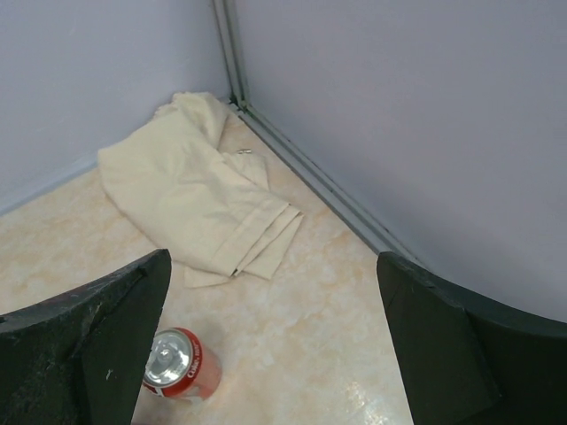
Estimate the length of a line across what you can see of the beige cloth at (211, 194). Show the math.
Real size: about 22.5 cm
Endpoints: (151, 239), (261, 158)
Apparent size = sqrt((261 - 151)^2 + (239 - 158)^2) = 137 px
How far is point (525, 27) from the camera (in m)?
0.247
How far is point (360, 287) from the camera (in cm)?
47.6
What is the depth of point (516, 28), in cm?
25.3
